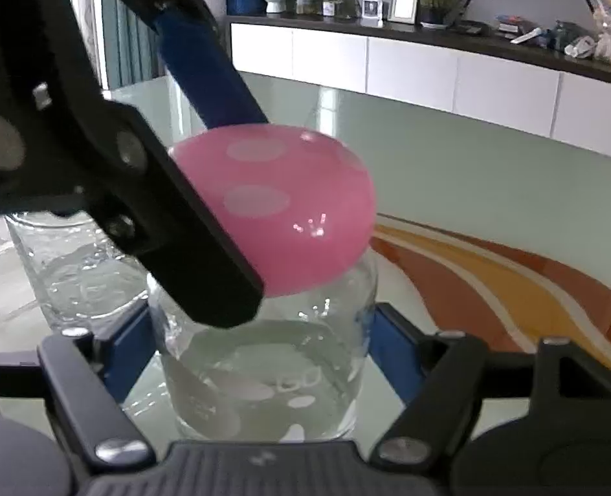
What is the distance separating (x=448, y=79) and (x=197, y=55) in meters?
1.59

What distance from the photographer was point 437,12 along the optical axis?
5.531 ft

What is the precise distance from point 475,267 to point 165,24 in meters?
0.24

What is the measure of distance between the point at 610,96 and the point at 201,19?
4.860ft

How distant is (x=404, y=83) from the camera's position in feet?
5.48

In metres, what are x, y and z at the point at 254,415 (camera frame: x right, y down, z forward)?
(-0.013, 0.044, 0.121)

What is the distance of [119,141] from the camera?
0.07 metres

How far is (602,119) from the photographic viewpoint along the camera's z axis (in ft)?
4.08

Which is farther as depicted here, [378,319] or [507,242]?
[507,242]

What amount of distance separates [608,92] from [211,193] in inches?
59.17

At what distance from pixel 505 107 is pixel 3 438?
164.2 cm

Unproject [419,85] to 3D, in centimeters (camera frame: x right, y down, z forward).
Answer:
(41.7, -57.8, 163.0)

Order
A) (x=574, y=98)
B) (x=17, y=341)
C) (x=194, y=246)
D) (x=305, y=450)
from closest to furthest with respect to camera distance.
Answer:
1. (x=305, y=450)
2. (x=194, y=246)
3. (x=17, y=341)
4. (x=574, y=98)

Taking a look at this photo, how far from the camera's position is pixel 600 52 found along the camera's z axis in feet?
4.24

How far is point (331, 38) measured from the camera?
1.78 metres

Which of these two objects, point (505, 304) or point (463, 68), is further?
point (463, 68)

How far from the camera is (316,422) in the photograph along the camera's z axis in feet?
0.42

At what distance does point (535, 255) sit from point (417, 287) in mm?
100

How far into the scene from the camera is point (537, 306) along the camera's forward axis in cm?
26.4

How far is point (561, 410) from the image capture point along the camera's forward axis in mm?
70

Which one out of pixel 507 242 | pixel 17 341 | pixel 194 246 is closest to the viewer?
pixel 194 246

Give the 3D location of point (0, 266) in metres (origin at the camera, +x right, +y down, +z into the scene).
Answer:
(-0.208, 0.016, 0.282)

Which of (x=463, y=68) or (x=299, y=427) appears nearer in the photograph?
(x=299, y=427)
